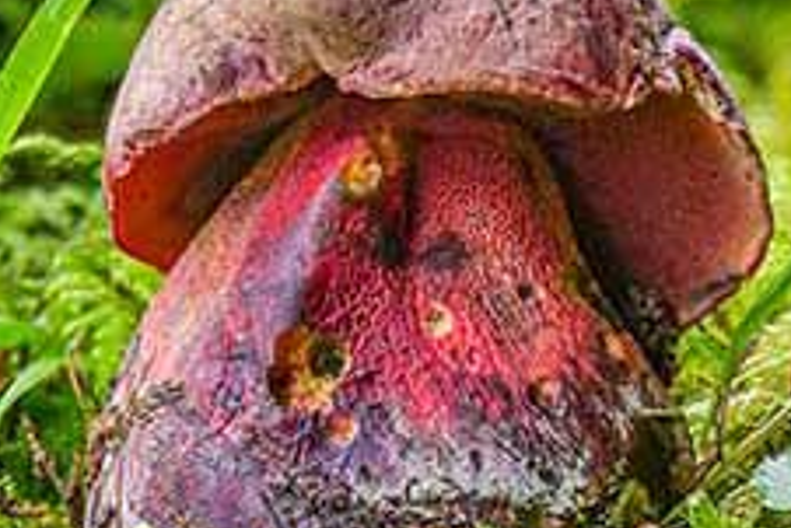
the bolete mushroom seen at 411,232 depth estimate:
48.5 cm
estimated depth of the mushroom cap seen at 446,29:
45.8 cm
